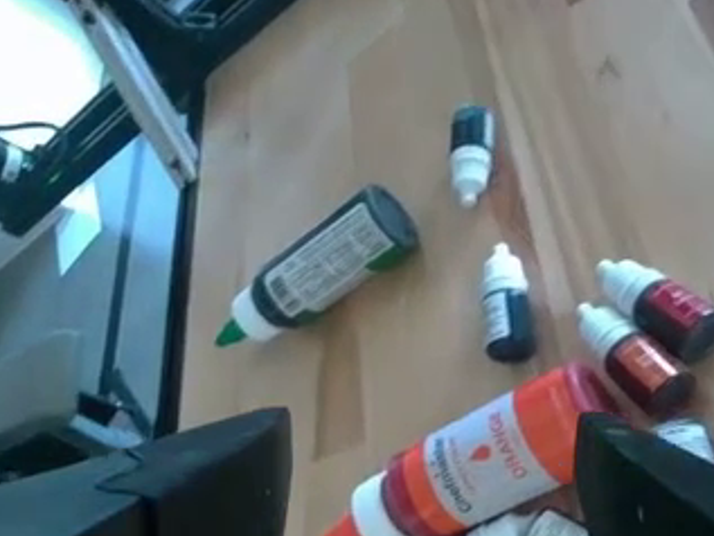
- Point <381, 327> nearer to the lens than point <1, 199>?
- yes
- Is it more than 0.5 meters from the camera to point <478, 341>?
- no
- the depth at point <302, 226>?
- Point <302, 226> sits about 0.409 meters away.
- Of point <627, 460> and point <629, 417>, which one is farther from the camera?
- Point <629, 417> is the farther one.
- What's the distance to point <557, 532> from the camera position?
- I'd say 0.218 meters.
